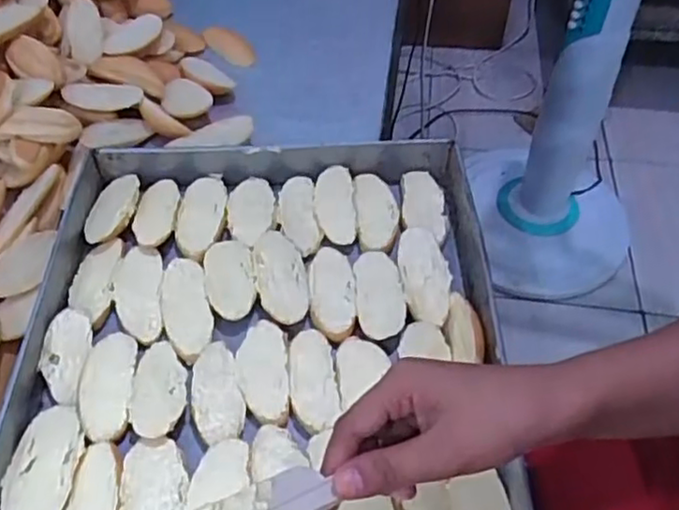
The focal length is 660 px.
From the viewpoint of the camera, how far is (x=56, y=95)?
0.67 metres

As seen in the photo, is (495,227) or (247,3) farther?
(495,227)

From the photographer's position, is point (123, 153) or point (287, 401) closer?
point (287, 401)

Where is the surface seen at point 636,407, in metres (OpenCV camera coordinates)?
(0.164, 0.084, 0.395)

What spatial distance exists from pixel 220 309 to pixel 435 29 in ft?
4.00

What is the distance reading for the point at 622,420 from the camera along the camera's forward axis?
398 mm

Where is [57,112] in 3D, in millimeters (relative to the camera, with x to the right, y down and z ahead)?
(-287, -144, 633)

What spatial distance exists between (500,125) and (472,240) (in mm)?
1119

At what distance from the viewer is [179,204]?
2.030 feet

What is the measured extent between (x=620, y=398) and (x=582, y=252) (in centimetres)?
103.1

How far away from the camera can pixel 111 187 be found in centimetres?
64.4

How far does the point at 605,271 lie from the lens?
134.9cm

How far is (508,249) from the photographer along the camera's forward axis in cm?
133.5

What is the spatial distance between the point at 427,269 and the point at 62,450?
1.056ft

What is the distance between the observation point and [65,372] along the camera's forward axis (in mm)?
520

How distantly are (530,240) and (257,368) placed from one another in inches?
37.29

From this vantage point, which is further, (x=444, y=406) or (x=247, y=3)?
(x=247, y=3)

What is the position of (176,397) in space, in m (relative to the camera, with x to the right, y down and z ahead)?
(-0.124, 0.107, 0.499)

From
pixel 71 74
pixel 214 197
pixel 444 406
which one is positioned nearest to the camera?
pixel 444 406

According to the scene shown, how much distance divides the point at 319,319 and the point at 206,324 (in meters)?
0.10

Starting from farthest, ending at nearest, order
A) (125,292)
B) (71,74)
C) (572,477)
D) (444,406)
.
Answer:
1. (71,74)
2. (125,292)
3. (572,477)
4. (444,406)

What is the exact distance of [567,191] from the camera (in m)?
1.41

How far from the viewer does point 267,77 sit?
2.575 feet
